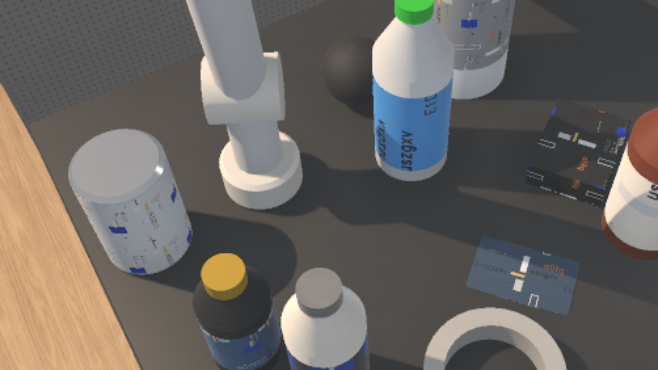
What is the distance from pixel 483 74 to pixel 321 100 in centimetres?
16.0

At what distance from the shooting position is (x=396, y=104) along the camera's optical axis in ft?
2.196

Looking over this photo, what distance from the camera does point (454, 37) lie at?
2.432 ft

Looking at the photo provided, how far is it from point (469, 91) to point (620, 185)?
19.9 cm

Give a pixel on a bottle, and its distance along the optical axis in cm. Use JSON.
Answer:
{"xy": [412, 88], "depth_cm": 65.0}

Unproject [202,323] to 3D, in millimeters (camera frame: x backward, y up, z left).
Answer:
(-582, -97, 89)

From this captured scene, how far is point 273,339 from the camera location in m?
0.620

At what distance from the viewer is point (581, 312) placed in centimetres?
65.4

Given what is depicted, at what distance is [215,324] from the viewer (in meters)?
0.577

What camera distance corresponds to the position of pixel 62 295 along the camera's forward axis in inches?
63.64

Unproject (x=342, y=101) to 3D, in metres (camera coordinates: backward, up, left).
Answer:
(-0.784, 0.080, -0.014)

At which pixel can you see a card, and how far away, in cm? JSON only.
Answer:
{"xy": [523, 276], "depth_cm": 67.8}

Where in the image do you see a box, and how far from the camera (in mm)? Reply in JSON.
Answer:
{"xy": [577, 152], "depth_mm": 719}

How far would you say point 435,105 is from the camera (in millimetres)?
672

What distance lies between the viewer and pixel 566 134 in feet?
2.402

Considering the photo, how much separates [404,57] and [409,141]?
0.293 feet
